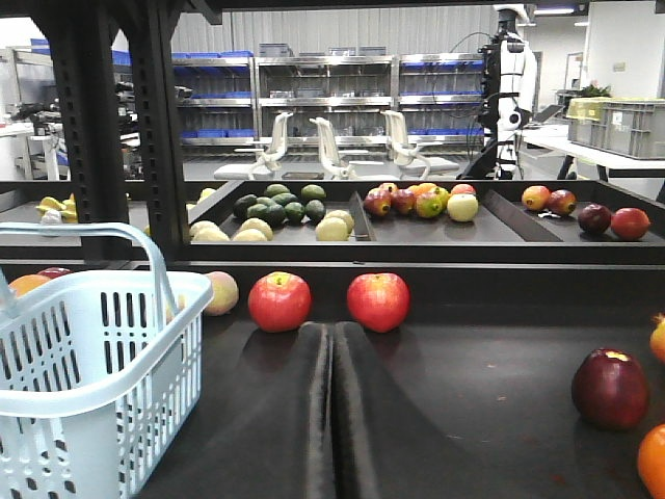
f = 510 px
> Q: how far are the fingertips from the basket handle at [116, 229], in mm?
I estimate 402 millimeters.
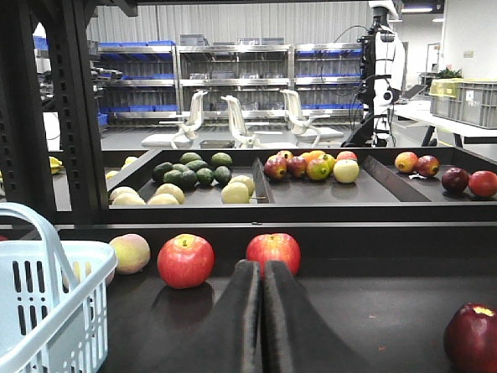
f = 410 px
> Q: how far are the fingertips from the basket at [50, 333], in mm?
I estimate 339 millimeters.
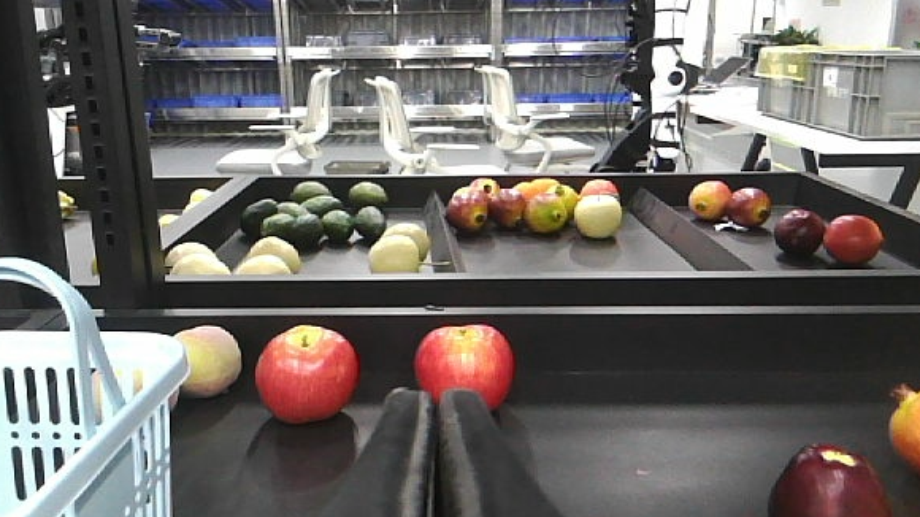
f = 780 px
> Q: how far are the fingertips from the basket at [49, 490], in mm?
I estimate 342 millimeters.
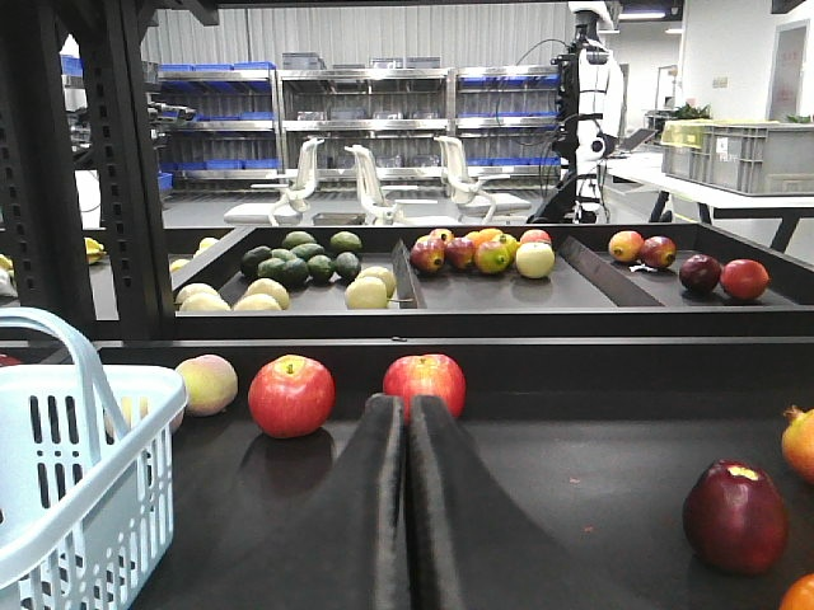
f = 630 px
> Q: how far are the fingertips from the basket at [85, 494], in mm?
I estimate 338 millimeters.
